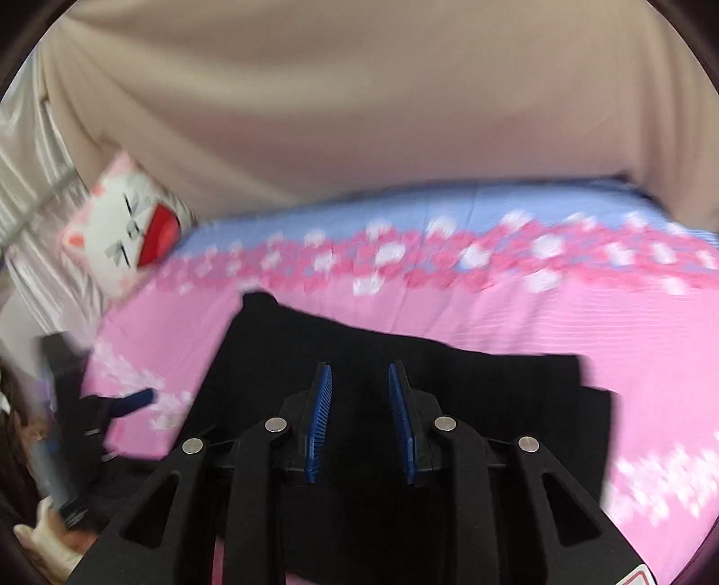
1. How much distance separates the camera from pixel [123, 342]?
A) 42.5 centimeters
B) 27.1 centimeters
A
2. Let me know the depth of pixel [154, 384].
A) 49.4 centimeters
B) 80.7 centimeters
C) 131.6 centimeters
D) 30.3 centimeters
D
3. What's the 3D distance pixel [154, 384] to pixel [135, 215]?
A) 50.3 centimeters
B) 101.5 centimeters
A
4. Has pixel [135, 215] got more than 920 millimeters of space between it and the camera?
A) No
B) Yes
A
